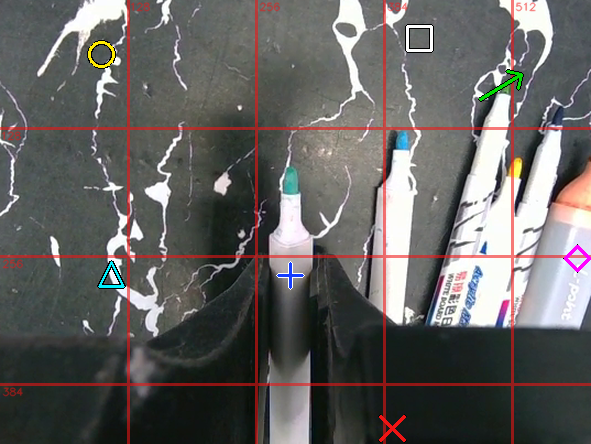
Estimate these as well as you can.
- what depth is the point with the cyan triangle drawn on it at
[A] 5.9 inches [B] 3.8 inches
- A
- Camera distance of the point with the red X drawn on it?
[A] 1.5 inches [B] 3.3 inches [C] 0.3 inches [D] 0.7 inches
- A
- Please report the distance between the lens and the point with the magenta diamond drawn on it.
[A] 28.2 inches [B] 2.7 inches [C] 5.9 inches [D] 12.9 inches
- C
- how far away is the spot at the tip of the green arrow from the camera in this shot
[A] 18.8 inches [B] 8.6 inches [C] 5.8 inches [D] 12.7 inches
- C
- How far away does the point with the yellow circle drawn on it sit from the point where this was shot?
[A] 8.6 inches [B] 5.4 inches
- B
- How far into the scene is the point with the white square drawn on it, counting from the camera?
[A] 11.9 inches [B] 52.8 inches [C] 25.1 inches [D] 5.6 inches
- D
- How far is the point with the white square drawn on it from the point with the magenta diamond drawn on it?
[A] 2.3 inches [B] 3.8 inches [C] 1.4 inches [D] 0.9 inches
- B
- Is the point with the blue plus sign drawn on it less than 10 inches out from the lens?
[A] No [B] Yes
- B
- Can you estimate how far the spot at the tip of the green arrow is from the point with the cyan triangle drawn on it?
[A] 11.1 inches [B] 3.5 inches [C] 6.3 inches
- C
